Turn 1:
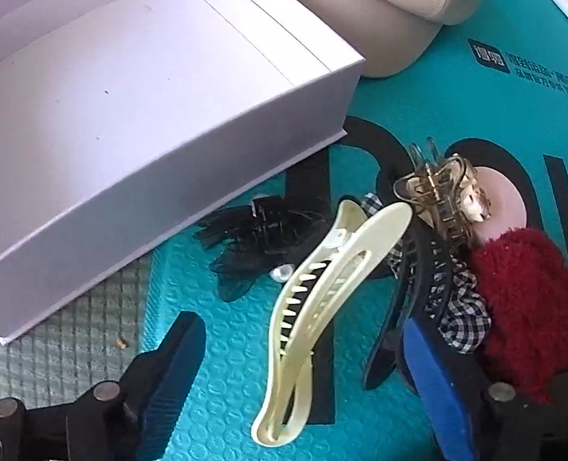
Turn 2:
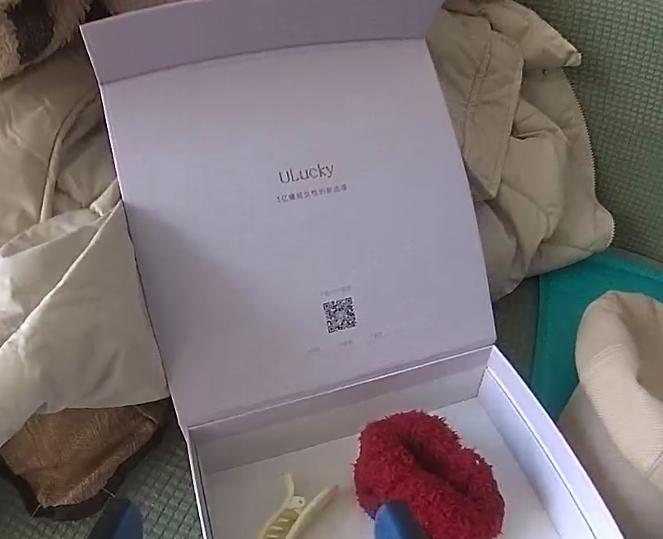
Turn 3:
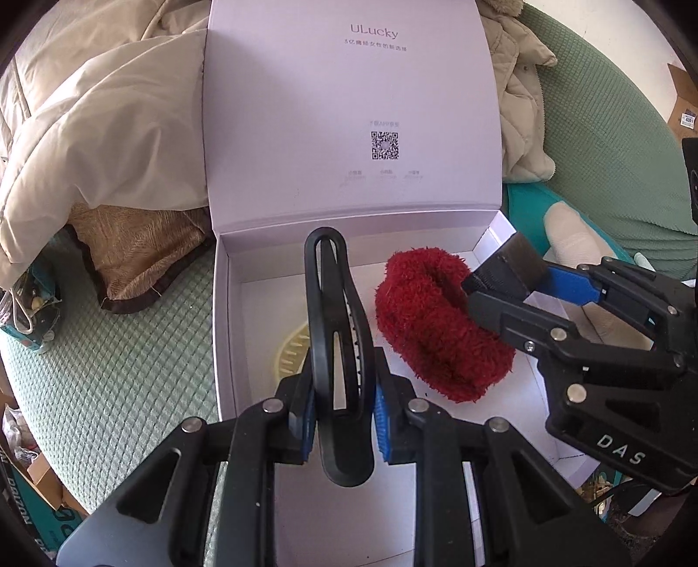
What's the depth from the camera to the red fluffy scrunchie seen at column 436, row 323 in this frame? About 5.6 in
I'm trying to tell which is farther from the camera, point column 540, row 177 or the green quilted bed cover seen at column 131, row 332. Point column 540, row 177
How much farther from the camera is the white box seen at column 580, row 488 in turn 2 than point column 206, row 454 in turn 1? 4.9 in
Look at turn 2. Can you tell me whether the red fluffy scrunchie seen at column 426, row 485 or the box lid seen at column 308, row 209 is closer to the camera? The red fluffy scrunchie
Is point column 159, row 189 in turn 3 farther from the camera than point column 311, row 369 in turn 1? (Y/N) N
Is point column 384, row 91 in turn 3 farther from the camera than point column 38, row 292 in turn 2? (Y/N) N
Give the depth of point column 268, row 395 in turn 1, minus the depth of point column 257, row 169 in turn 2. -7.1 in
